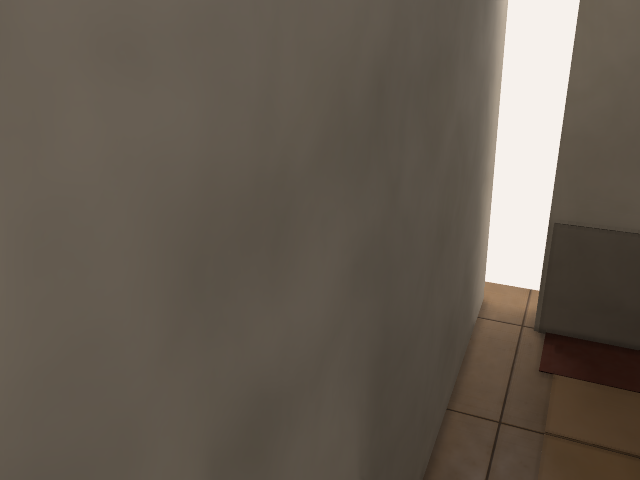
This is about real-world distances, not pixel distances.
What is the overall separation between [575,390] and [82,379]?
88.07 inches

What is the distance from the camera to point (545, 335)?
102.11 inches

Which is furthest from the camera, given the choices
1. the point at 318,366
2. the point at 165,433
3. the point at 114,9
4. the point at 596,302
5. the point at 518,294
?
the point at 518,294

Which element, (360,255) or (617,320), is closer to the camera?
(360,255)

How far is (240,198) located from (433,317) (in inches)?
48.43

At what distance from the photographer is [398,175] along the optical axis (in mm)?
1204

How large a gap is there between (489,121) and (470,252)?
0.492 m

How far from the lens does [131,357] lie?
0.521m

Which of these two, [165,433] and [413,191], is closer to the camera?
[165,433]

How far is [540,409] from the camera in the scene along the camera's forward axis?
2.249 metres

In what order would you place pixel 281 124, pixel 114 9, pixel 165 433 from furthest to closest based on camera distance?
pixel 281 124 → pixel 165 433 → pixel 114 9

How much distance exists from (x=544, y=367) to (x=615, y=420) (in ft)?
1.089

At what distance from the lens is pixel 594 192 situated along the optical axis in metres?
2.235

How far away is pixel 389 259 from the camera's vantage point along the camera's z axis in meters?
1.235

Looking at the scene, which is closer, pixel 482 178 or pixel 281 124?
pixel 281 124

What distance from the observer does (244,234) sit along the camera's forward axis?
0.670 m

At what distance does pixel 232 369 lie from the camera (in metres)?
0.690

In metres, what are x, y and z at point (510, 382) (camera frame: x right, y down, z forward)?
(0.761, 0.569, 2.381)

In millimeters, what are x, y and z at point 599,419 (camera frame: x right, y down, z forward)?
(1023, 657, 2181)

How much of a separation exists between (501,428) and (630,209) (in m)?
0.940

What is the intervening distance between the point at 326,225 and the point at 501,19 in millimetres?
1572

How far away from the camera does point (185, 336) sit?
59.2cm

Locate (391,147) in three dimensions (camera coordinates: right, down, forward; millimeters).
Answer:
(136, -176, 1132)
